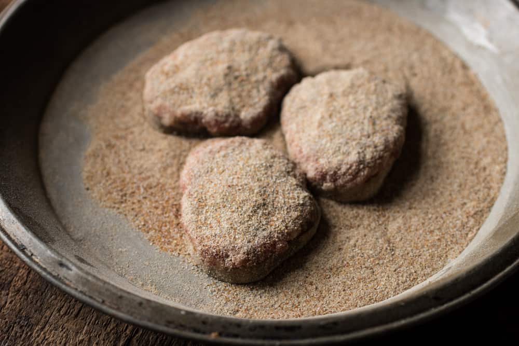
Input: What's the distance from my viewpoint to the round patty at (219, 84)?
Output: About 13.5 inches.
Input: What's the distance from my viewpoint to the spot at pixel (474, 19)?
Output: About 14.9 inches.
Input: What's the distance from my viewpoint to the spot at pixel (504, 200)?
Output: About 12.7 inches.
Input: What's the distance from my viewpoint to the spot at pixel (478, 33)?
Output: About 14.8 inches.
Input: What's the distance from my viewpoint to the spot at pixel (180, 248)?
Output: About 12.2 inches.
